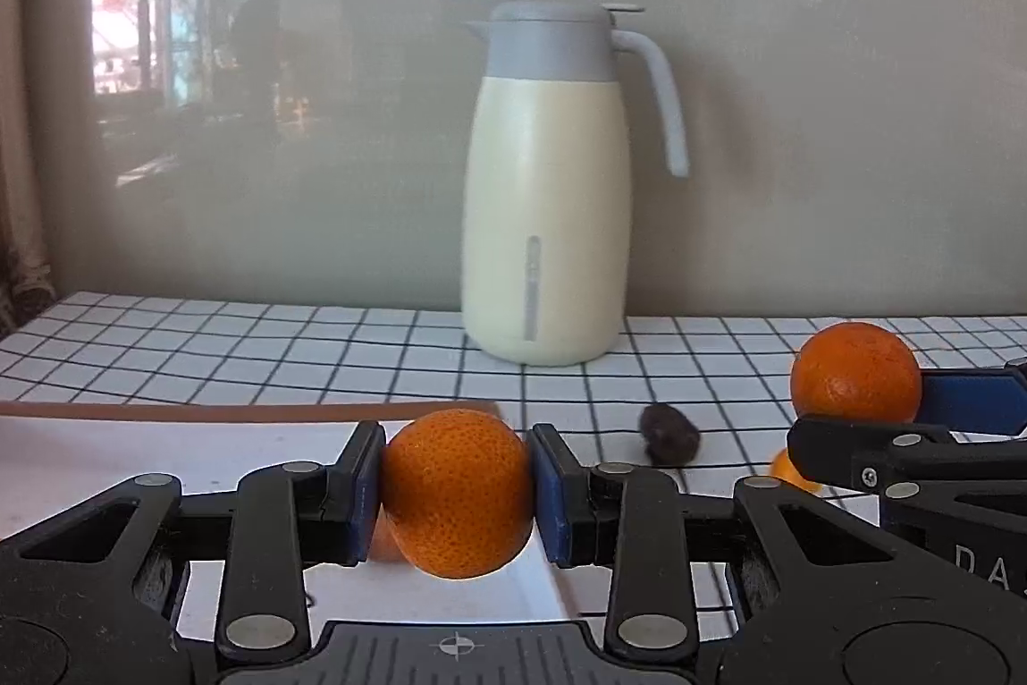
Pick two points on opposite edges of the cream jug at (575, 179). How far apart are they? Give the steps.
Actual span ~ 27.3 cm
Edges: (563, 365), (588, 2)
Span in the image = sqrt((588 - 563)**2 + (365 - 2)**2) = 364 px
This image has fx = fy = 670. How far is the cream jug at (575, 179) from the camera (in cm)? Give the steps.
Depth = focal length * actual span / span in the image = 670 * 27.3 / 364 = 50.2 cm
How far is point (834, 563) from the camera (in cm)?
7.6
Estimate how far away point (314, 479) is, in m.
0.11
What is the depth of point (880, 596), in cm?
5.9
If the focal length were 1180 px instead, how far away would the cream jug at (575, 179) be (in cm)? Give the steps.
Depth = focal length * actual span / span in the image = 1180 * 27.3 / 364 = 88.5 cm
